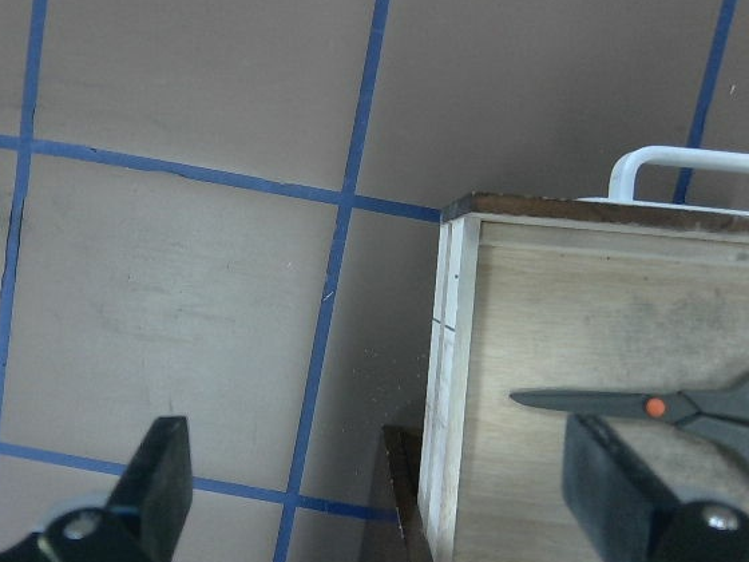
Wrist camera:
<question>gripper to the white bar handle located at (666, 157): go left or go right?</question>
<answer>Right.</answer>
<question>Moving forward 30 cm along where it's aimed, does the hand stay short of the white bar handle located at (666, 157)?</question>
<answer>Nope.</answer>
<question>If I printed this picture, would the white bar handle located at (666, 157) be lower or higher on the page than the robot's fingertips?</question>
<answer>Higher.</answer>
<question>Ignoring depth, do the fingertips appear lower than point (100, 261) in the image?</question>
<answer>Yep.</answer>
